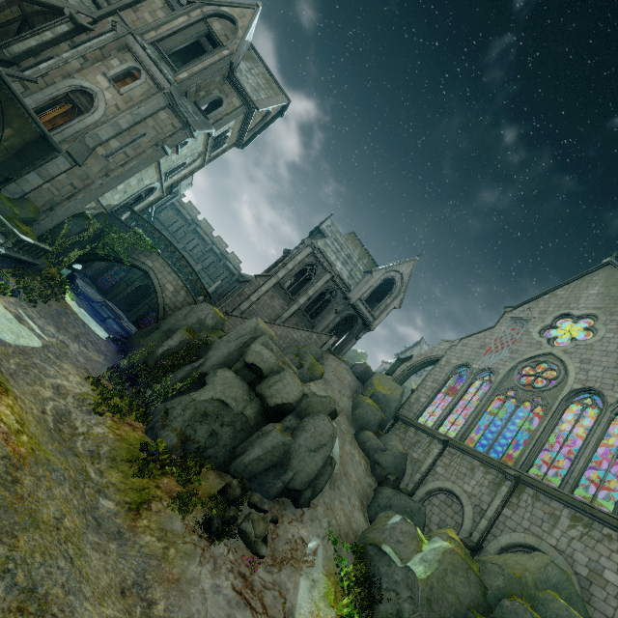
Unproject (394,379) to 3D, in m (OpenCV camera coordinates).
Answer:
(8.63, 7.07, 31.19)

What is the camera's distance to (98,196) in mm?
18672

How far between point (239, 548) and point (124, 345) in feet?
59.8

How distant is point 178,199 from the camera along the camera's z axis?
43.4m

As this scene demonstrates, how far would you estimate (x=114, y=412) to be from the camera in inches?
499

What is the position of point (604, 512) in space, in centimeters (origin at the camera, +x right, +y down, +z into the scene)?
(1311, 900, 1369)

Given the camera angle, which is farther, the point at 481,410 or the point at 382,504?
the point at 481,410

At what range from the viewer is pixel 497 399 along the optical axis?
29.2 m

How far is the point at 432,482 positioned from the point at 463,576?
26.6 ft

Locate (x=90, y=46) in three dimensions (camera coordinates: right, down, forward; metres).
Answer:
(-12.74, -15.27, 18.00)

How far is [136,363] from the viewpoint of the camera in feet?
64.0

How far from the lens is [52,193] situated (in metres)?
18.1

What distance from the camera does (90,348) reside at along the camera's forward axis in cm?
1775

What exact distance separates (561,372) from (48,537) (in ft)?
86.8

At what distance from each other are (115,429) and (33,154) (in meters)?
14.5

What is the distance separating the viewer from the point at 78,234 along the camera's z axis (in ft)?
64.6

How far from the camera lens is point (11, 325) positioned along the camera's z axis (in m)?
12.0

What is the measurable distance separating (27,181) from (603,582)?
107ft

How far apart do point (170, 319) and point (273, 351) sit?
348 inches

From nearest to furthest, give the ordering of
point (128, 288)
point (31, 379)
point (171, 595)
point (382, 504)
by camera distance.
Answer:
point (171, 595)
point (31, 379)
point (382, 504)
point (128, 288)

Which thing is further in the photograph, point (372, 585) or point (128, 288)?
point (128, 288)

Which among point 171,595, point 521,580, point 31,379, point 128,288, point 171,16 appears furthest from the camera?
point 128,288

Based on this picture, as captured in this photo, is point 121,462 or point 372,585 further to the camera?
point 372,585
